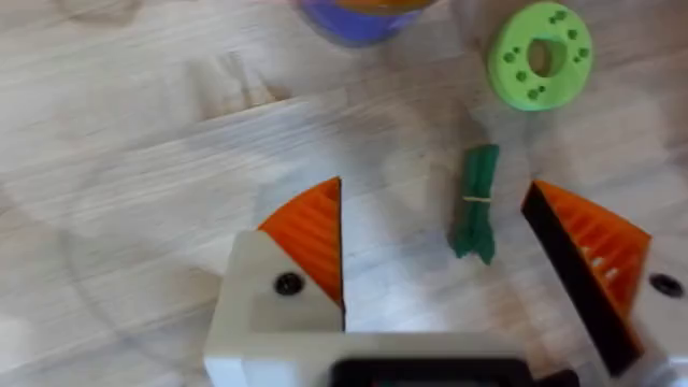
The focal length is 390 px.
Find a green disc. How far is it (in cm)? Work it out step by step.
Position in the image: (545, 26)
Edges: (500, 35), (585, 81)
Size in the image = sqrt((585 - 500)^2 + (81 - 35)^2) = 97 px
Actual size ≈ 8.9 cm
Depth = focal length * actual size / size in the image = 390 * 8.9 / 97 = 35.8 cm
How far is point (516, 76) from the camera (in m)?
0.348
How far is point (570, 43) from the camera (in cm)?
35.2
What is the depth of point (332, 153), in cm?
33.3
